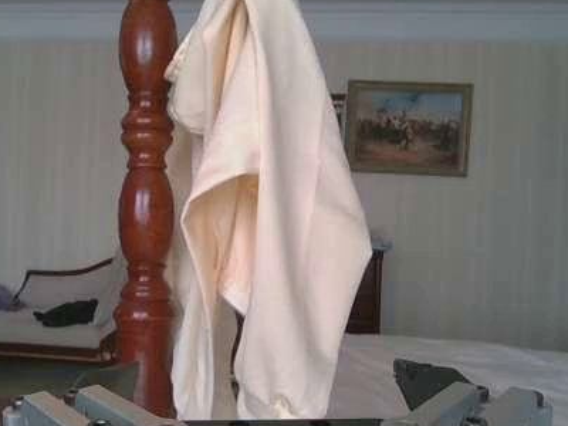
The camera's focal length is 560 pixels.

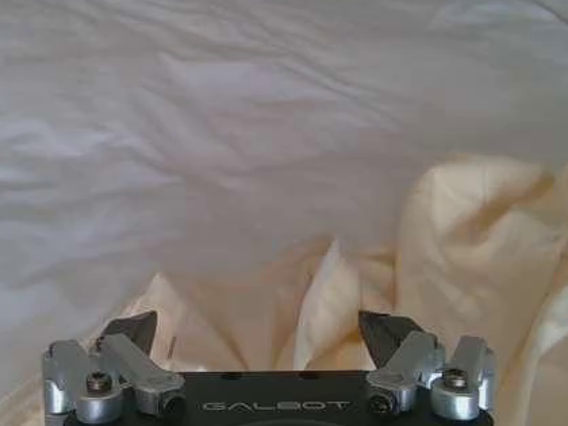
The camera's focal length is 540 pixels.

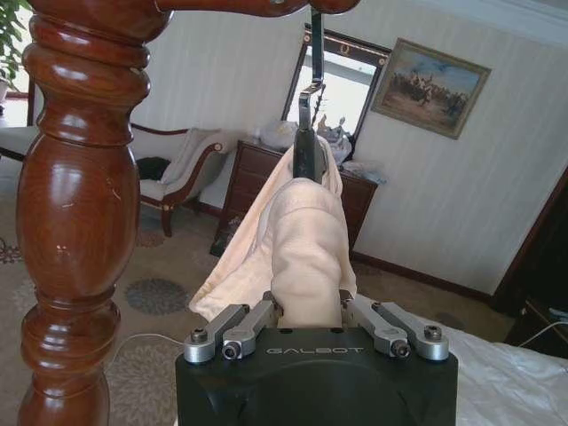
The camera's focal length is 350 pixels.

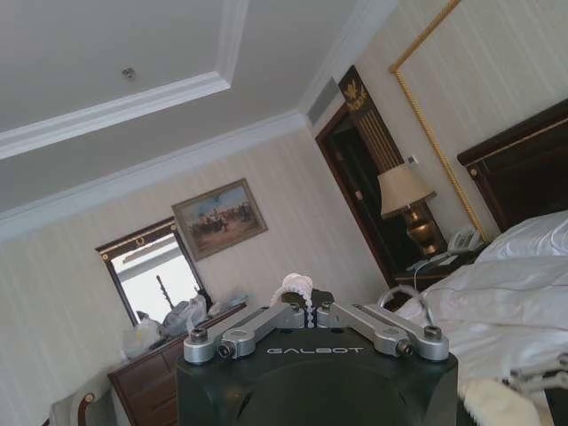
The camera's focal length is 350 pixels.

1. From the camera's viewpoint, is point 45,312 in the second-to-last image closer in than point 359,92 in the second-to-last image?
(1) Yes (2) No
1
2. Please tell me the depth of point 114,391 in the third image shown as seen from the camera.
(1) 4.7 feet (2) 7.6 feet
1
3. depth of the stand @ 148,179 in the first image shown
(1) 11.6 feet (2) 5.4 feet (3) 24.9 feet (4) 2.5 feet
4
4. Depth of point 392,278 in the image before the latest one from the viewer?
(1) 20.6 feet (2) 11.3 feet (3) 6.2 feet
2
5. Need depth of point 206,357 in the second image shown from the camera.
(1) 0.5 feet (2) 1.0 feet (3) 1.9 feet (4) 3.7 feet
2
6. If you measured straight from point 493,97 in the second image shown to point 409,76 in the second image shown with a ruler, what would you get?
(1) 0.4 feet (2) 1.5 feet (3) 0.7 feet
1
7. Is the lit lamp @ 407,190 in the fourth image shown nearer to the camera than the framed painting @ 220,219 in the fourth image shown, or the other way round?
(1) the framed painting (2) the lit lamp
2
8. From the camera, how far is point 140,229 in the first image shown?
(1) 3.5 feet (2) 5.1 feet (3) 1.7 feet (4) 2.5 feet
4
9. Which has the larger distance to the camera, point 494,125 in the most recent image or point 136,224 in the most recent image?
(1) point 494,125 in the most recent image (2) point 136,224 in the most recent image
2
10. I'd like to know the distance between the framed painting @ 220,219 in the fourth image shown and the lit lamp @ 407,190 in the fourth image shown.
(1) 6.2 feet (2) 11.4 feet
1
